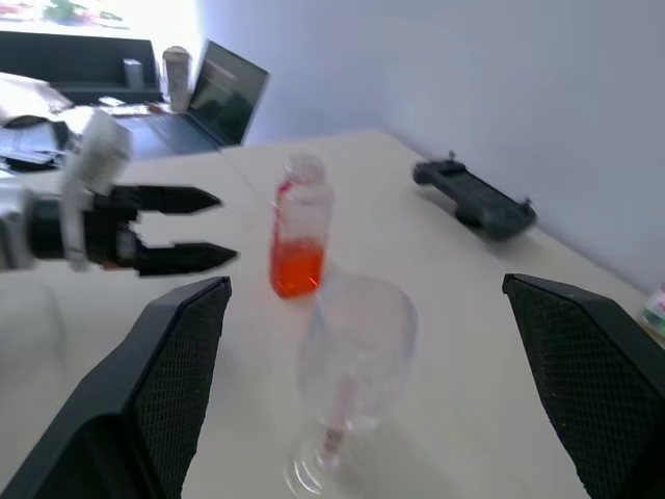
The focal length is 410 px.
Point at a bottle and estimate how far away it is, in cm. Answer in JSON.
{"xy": [303, 200], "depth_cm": 39.2}
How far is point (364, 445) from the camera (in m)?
0.336
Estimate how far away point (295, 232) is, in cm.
40.9
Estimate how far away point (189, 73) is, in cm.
120.5
